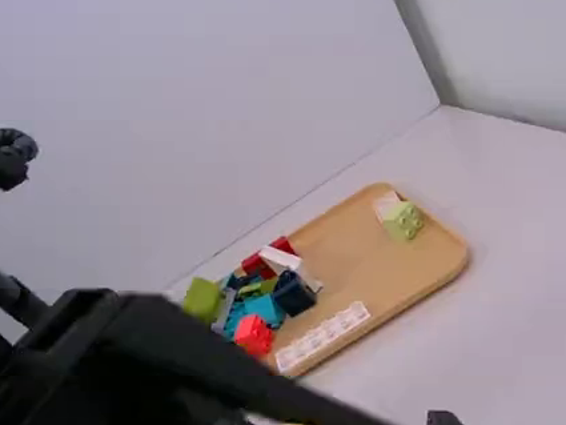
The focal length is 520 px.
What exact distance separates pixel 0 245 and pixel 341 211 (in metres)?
0.47

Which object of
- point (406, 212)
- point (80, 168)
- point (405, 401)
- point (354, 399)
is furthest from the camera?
point (80, 168)

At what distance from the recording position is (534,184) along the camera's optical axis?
1.659 ft

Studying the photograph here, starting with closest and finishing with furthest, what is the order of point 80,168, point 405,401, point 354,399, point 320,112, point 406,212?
point 405,401 < point 354,399 < point 406,212 < point 80,168 < point 320,112

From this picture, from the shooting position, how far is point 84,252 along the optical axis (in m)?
0.78

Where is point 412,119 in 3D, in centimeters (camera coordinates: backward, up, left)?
(-82.9, 14.8, -20.6)

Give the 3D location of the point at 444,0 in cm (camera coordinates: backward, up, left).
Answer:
(-70.2, 28.3, -21.6)

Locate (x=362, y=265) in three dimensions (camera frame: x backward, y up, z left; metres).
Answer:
(-0.553, -0.057, -0.086)

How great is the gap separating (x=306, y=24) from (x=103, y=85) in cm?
28.8

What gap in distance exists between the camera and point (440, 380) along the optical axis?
14.36 inches

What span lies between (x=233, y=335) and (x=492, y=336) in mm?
269

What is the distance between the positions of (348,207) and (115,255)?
355mm

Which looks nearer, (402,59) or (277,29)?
(277,29)

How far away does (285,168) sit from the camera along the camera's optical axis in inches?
31.88

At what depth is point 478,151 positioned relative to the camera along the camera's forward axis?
633 mm

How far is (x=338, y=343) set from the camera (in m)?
0.45

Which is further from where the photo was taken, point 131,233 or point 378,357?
point 131,233

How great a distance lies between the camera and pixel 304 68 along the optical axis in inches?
30.40

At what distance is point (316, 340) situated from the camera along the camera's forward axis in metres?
0.47

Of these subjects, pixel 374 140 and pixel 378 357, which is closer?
pixel 378 357

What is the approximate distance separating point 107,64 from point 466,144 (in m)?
0.48

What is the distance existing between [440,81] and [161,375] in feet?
2.62

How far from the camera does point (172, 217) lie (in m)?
0.80
